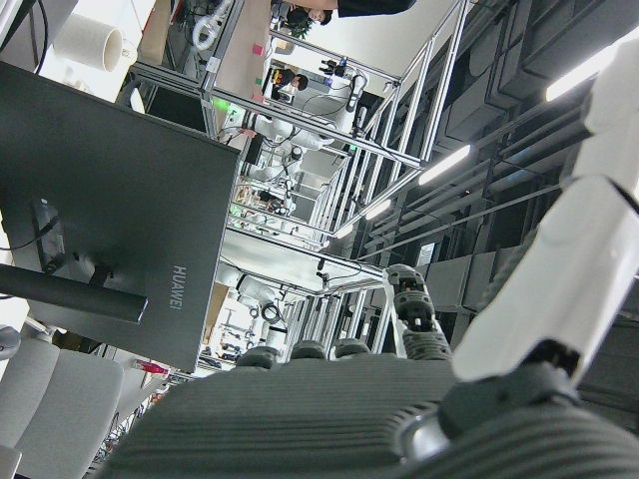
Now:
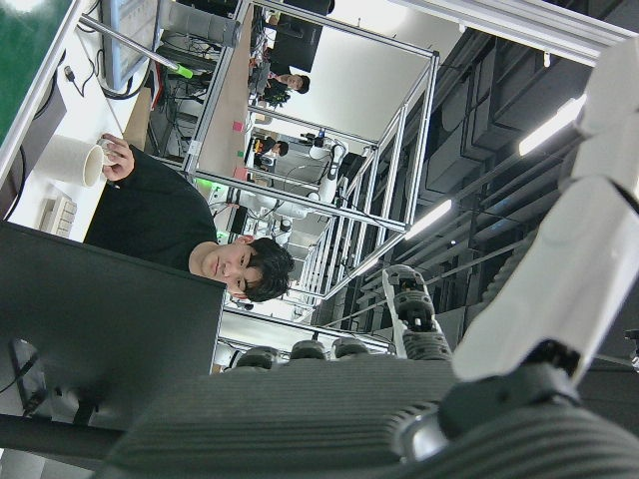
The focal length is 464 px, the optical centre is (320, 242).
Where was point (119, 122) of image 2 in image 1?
[138, 15]
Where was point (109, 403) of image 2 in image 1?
[123, 271]
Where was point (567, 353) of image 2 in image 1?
on the gripper
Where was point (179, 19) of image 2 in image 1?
out of view
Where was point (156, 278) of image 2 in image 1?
[172, 140]
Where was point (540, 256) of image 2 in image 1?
on the gripper
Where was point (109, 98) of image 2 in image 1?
out of view
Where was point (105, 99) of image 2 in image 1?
out of view
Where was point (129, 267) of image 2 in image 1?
[147, 126]
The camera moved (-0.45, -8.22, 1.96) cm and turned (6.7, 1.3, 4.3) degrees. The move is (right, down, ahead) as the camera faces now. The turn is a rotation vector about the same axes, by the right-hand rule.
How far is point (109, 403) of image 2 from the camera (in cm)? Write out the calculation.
Match in image 1: (123, 271)
Lens distortion: small
With the camera's turn undone = (123, 271) rotated by (-6.7, -1.3, -4.3) degrees = (112, 342)
Disparity in y = 342 − 403 = -61 px
Pixels from centre = 342 − 242 = 100 px
Depth = (focal length × move down − pixels from centre × move ahead) / disparity = (464 × (-8.22) − 100 × 1.96) / (-61) = (-3814.08 − 196) / (-61) = -4010.08 / (-61) = 65.7 cm
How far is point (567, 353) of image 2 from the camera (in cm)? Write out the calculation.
Match in image 1: it moves with the camera, so can't triangulate
Depth by eye ≈ 7.5 cm
